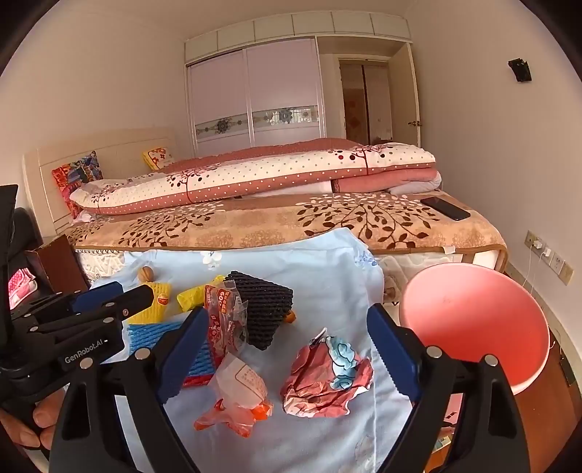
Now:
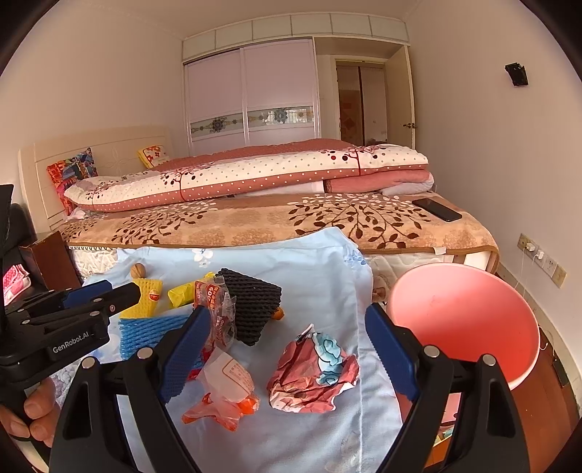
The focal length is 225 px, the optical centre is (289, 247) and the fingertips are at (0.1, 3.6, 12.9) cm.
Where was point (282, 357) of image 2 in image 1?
[295, 362]
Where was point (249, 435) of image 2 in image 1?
[262, 441]
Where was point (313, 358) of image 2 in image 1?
[327, 363]
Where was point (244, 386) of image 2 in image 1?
[257, 392]
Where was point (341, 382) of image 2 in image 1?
[355, 386]
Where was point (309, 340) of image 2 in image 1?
[322, 345]
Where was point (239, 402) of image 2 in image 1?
[252, 409]
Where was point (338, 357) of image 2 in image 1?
[352, 361]
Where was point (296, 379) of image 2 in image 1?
[310, 384]
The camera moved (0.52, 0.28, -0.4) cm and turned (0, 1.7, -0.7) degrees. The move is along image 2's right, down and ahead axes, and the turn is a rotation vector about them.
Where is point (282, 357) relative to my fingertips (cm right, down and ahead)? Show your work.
Same point in image 1: (295, 362)
Lens distortion: small
Without the rotation = (295, 362) rotated by (0, -1.7, 0.7) degrees = (287, 362)
Parallax in x = 287 − 282 = 5 px, too small to triangulate
Estimated depth ≈ 18.7 cm
Right of the camera ≈ -0.6 cm
Down from the camera ≈ 10.1 cm
Offset = (right, down, depth) − fingertips = (-0.6, 10.1, 18.7) − (0.1, 3.6, 12.9) = (-0.7, 6.5, 5.8) cm
Between the fingers? no
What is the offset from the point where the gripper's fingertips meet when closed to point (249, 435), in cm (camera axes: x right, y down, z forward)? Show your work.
Same point in image 1: (262, 441)
Lens distortion: too large to triangulate
Estimated depth ≈ 13.6 cm
Right of the camera ≈ -3.3 cm
Down from the camera ≈ 15.7 cm
Offset = (right, down, depth) − fingertips = (-3.3, 15.7, 13.6) − (0.1, 3.6, 12.9) = (-3.4, 12.1, 0.7) cm
Between the fingers? no
